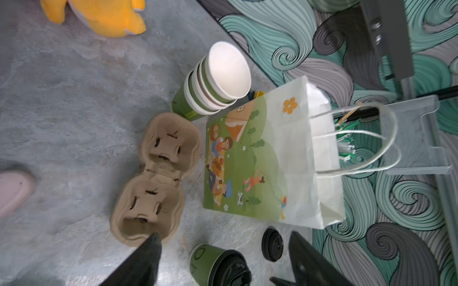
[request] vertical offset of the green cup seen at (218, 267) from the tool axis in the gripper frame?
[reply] down by 8.5 inches
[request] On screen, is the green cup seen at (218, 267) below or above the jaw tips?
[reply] below
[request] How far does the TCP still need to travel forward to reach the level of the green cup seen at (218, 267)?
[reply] 4.1 inches
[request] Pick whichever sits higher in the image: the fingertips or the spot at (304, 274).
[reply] the fingertips
